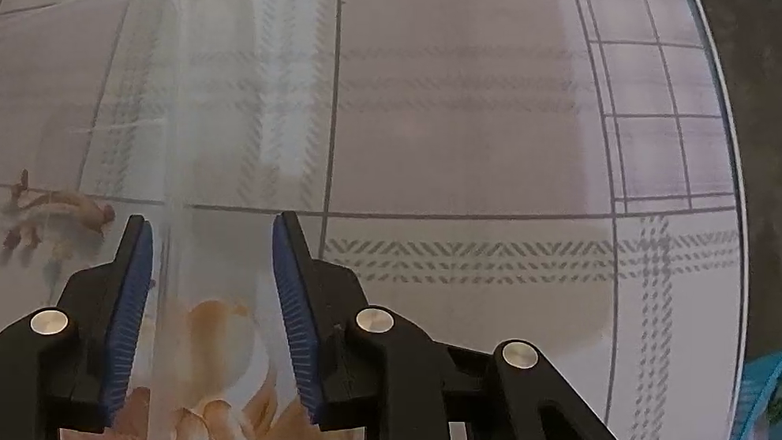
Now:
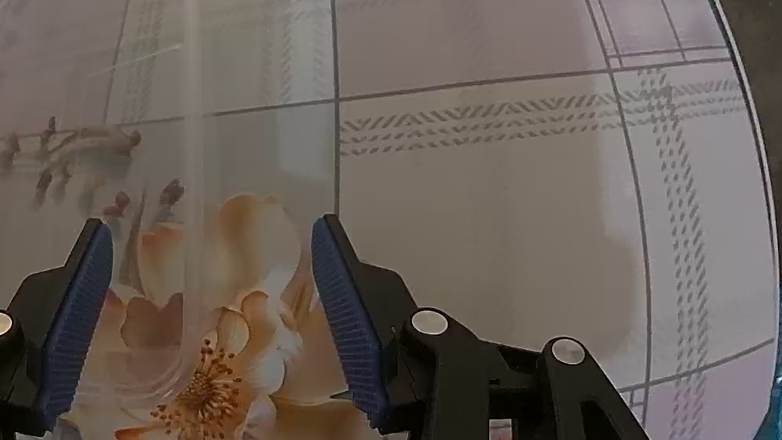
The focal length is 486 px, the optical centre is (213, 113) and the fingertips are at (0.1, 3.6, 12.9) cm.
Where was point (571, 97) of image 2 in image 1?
[568, 243]
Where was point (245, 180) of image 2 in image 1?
[217, 284]
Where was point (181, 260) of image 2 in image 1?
[147, 354]
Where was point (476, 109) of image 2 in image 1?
[468, 246]
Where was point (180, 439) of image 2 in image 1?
out of view
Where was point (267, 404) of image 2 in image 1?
out of view
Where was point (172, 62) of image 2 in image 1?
[153, 137]
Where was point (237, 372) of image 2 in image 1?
out of view
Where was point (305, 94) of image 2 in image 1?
[291, 201]
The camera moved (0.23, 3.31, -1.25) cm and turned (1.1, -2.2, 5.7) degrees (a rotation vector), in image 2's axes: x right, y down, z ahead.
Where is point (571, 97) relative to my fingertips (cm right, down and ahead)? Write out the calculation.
Match in image 1: (568, 243)
Lens distortion: too large to triangulate
Depth ≈ 11.6 cm
Right of the camera ≈ 10.7 cm
Down from the camera ≈ -0.5 cm
Offset = (right, down, depth) - fingertips = (10.7, -0.5, 11.6) - (0.1, 3.6, 12.9) = (10.6, -4.1, -1.3) cm
Between the fingers? no
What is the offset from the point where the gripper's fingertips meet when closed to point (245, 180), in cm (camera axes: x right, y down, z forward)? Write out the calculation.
Match in image 1: (217, 284)
Lens distortion: small
Corrected for the turn = (217, 284) rotated by (-1.1, 2.2, -5.7) degrees = (253, 293)
Disparity in y = 293 - 180 = 113 px
Pixels from centre = 293 - 113 = 180 px
Depth = (focal length · move down - pixels from centre · move ahead) / disparity = (486 · 3.31 - 180 · (-1.25)) / 113 = (1608.66 - (-225)) / 113 = 1833.66 / 113 = 16.2 cm
Right of the camera = (x - centre x) · depth / focal length = (245 - 213) · 16.2 / 486 = 1.1 cm
Down from the camera = (y - centre y) · depth / focal length = (180 - 113) · 16.2 / 486 = 2.2 cm
Offset = (right, down, depth) - fingertips = (1.1, 2.2, 16.2) - (0.1, 3.6, 12.9) = (1.0, -1.4, 3.3) cm
Between the fingers? no
